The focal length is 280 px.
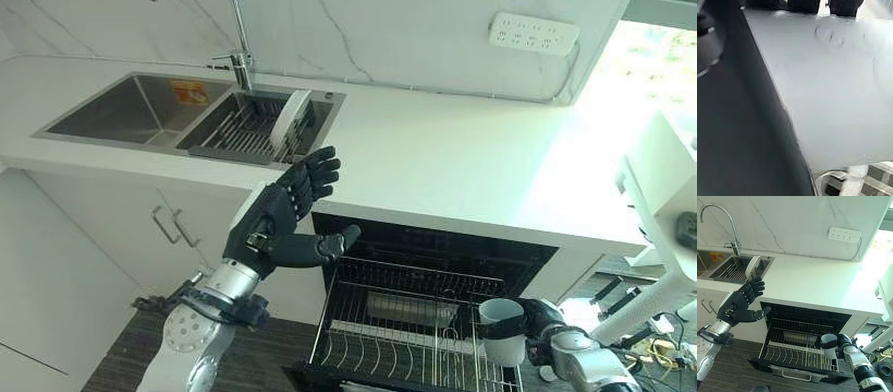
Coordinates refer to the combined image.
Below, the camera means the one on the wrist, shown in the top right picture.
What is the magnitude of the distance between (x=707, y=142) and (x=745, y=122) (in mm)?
10

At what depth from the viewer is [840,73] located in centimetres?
10.3

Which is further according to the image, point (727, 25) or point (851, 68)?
point (851, 68)

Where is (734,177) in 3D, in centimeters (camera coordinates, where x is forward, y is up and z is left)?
(7.5, -2.0, 1.6)

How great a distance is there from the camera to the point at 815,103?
0.322 feet

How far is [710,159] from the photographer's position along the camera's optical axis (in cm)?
7.1

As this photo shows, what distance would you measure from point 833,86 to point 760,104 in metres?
0.040

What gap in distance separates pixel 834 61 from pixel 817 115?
0.020 m

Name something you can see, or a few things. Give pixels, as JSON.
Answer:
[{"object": "mug wall", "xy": [863, 96]}]

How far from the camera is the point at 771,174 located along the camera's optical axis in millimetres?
77

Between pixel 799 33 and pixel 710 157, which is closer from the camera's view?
pixel 710 157

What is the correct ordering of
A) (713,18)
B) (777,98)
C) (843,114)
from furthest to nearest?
1. (843,114)
2. (777,98)
3. (713,18)

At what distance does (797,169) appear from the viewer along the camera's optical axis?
84 millimetres

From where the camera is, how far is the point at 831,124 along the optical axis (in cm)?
10.2

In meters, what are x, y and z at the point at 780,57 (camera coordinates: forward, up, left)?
(0.096, 0.014, 0.005)

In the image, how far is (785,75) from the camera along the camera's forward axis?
9.5 centimetres

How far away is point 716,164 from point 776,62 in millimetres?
39

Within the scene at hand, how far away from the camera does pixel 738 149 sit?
70 millimetres
